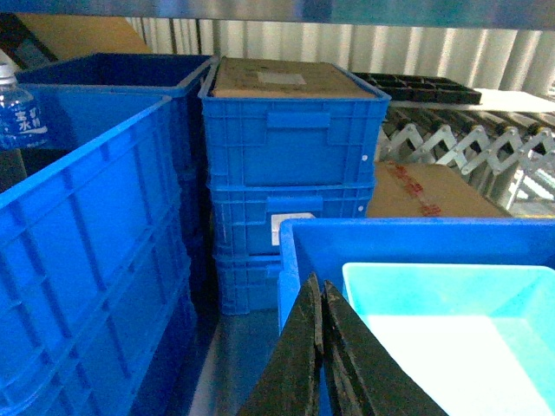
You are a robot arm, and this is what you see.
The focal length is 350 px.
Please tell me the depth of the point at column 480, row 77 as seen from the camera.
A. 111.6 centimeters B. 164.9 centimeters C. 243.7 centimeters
B
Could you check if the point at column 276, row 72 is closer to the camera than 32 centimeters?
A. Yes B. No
B
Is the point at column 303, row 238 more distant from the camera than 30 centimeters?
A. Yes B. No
A
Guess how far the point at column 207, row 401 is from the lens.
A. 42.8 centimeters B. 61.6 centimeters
B
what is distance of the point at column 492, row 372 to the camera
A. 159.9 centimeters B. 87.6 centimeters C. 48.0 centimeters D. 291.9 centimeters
C
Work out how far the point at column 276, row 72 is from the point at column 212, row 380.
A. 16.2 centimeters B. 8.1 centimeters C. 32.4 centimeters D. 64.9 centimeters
D
